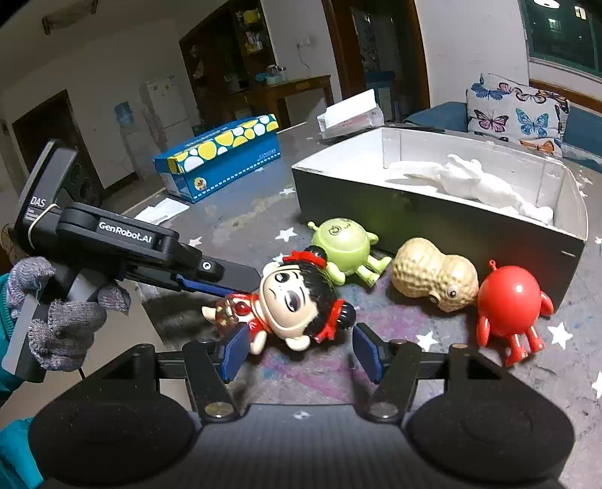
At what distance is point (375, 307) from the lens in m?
0.212

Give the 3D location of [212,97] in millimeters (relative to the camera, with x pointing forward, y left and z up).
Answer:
(3642, 1401, 2529)

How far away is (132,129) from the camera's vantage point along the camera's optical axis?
3.511 metres

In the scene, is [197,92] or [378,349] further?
[197,92]

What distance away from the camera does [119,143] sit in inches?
138.07

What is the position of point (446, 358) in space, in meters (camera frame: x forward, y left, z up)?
(0.085, -0.051, -0.034)

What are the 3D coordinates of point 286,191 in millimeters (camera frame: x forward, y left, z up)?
(414, 25, 106)

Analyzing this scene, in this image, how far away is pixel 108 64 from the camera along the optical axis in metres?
2.747

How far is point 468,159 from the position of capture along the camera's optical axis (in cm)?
29.9

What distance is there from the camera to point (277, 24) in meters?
2.136

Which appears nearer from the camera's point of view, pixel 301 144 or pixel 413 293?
pixel 413 293

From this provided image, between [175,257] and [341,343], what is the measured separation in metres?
0.127

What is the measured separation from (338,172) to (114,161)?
473.4 cm

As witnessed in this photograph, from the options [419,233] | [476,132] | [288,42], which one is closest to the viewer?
[419,233]

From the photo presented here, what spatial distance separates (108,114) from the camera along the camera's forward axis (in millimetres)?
3176

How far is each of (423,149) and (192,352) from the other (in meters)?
0.373

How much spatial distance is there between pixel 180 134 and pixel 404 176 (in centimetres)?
443.0

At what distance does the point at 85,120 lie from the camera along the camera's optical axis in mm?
2965

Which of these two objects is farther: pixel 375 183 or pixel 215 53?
pixel 215 53

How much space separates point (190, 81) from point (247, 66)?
154.6cm

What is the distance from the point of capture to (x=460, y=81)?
1.445 meters

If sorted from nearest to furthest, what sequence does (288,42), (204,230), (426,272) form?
(426,272) < (204,230) < (288,42)

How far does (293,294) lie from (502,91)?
178.9 cm
